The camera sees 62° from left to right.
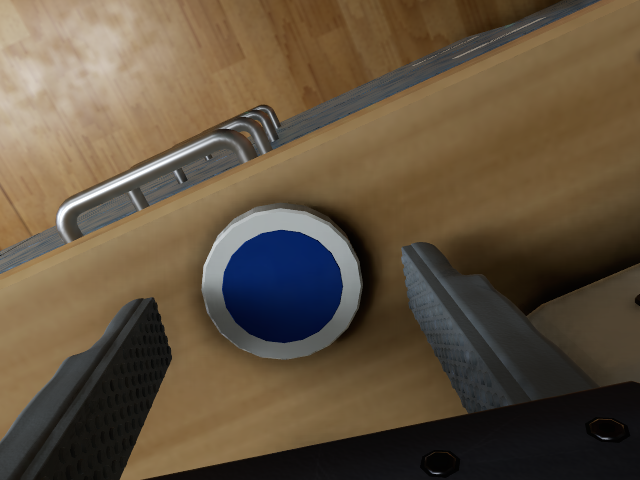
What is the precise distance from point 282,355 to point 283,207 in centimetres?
5.8

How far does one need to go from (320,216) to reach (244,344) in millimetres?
57

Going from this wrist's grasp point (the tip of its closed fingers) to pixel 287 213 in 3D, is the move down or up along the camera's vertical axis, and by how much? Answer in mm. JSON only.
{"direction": "up", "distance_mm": 31}

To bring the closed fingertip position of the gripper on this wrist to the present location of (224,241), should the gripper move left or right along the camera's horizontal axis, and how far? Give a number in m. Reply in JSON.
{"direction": "left", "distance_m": 0.022}

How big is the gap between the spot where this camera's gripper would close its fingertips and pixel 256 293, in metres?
0.02

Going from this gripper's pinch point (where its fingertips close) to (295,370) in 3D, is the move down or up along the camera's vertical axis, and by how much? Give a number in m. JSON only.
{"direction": "down", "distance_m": 0.032}

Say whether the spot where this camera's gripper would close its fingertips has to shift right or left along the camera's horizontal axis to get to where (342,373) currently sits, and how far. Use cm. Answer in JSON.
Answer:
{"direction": "right", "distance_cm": 2.2}

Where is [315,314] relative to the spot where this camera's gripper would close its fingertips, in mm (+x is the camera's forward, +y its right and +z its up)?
(16, 10, -6)

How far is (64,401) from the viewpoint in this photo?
120 millimetres

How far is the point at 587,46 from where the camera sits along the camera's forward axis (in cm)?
19.1

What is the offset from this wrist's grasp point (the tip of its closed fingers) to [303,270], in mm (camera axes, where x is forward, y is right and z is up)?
(11, 6, 11)

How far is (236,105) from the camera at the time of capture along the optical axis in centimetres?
98.0

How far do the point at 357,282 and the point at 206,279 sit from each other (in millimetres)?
56

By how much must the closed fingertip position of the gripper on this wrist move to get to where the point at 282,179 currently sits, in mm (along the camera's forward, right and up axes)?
(14, -2, 44)

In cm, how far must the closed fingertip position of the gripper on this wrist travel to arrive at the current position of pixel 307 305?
1.7

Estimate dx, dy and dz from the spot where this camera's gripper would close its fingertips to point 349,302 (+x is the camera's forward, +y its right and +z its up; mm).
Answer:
(16, 23, -2)

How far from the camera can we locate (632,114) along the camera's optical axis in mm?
199

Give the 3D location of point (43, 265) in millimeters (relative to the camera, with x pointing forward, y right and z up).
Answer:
(203, -106, -10)

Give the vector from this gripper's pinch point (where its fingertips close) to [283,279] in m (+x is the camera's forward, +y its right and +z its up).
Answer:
(0.012, -0.001, 0.007)

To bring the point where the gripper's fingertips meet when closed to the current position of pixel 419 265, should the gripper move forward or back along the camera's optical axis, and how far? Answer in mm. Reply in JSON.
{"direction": "back", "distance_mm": 24}
